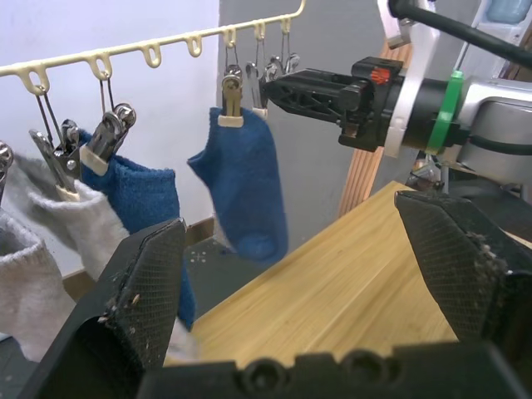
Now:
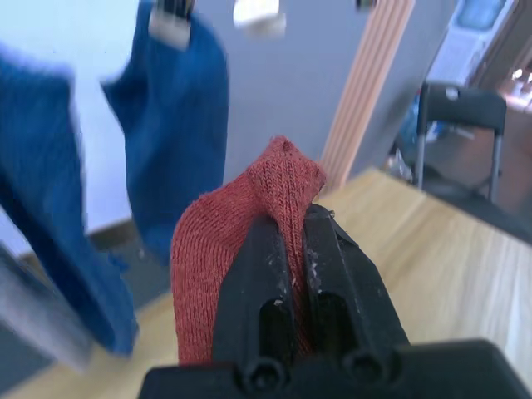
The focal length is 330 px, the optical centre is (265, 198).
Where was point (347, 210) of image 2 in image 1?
[370, 221]
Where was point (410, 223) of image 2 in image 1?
hidden
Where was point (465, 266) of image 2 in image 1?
hidden
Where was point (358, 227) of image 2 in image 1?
[379, 234]
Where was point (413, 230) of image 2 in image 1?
hidden
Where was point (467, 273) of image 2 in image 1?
hidden
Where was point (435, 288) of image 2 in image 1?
hidden
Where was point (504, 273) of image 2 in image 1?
hidden
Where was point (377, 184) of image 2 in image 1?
hidden
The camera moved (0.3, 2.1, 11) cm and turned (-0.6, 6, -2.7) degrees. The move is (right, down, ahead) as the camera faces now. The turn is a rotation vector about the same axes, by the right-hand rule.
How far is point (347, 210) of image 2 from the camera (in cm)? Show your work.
Match in image 1: (370, 221)
Lens distortion: small
Without the rotation = (370, 221) rotated by (0.6, -6, 2.7) degrees = (332, 221)
Parallax in x = 332 - 347 = -15 px
Pixels from centre = 332 - 265 = 67 px
Depth = (focal length * move right - pixels from centre * move ahead) / parallax = (330 * 0.3 - 67 * 11) / (-15) = (99 - 737) / (-15) = -638 / (-15) = 42.5 cm
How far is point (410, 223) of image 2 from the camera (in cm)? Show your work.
Match in image 1: hidden, so can't triangulate
Depth by eye: about 44.3 cm
